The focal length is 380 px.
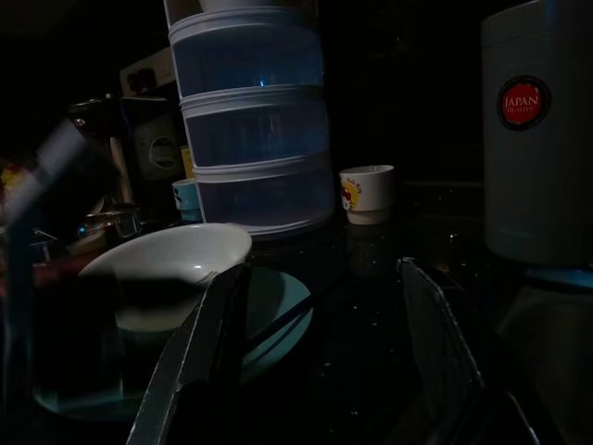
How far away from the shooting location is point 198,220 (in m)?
0.747

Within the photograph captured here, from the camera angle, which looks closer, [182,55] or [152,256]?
[152,256]

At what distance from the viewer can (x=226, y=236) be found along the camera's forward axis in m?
0.396

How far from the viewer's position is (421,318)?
0.093m

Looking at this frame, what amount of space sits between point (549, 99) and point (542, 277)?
0.181 metres

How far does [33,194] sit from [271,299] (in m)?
0.209

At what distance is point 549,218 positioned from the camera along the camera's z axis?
35.4 centimetres

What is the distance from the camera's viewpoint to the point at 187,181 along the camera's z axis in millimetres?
775

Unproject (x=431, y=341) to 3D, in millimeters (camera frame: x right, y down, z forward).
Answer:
(31, 29, 85)

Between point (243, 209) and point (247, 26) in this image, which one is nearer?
point (247, 26)

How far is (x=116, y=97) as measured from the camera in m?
0.727

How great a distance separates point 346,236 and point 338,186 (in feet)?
0.484

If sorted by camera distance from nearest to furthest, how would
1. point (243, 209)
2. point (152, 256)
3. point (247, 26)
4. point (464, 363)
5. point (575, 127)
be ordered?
1. point (464, 363)
2. point (575, 127)
3. point (152, 256)
4. point (247, 26)
5. point (243, 209)

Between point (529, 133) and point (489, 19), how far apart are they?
11.7 cm

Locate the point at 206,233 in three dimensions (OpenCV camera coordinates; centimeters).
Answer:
(-9.9, 1.8, 40.6)

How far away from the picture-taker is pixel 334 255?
47.2cm

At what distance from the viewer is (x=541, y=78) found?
1.079 feet

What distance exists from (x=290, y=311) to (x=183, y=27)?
0.436 metres

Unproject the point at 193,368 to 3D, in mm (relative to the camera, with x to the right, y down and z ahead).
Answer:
(-19, 28, 68)

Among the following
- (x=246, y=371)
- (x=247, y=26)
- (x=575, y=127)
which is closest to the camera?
(x=246, y=371)

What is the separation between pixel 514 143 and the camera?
35.8cm

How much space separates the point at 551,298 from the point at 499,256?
0.202ft

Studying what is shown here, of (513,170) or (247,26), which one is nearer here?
(513,170)
